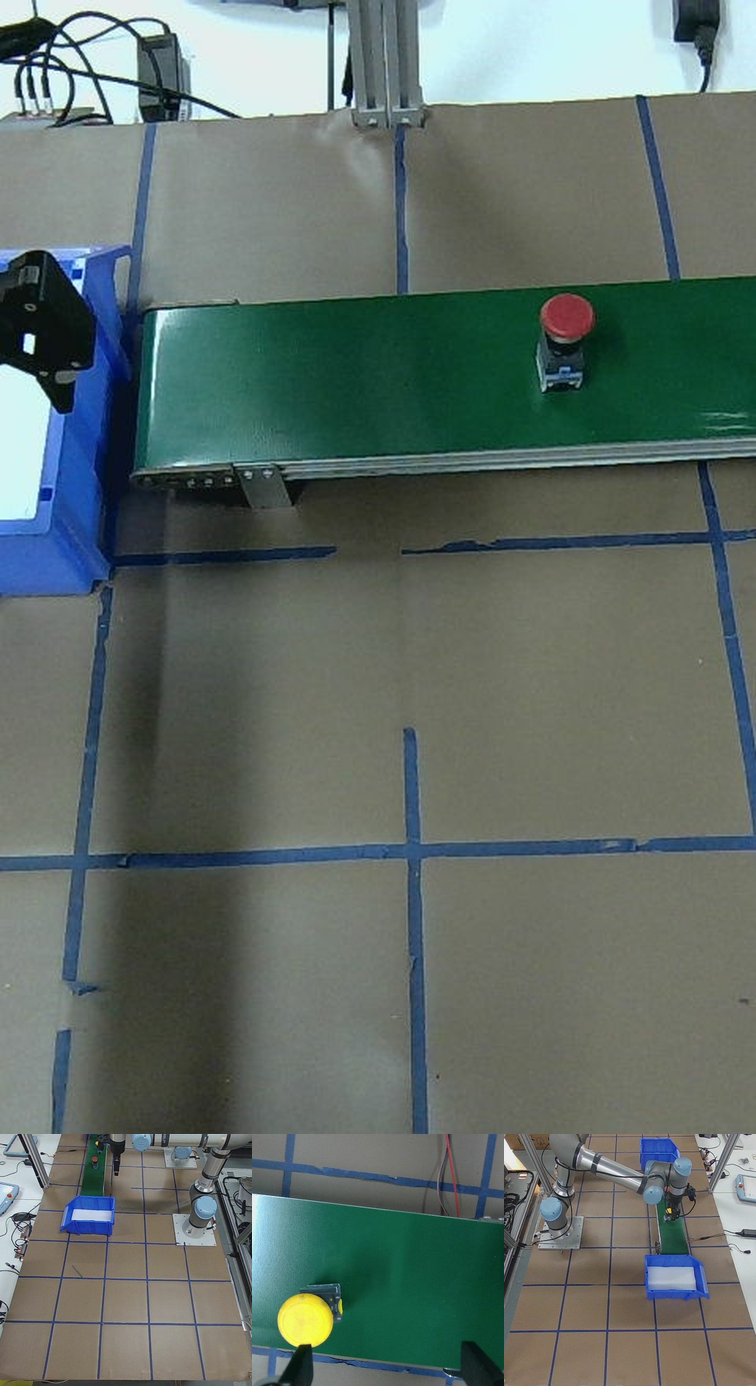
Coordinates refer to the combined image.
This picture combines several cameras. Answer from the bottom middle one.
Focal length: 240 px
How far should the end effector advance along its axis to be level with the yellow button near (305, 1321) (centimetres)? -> Approximately 2.9 cm.
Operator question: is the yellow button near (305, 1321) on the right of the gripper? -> Nope
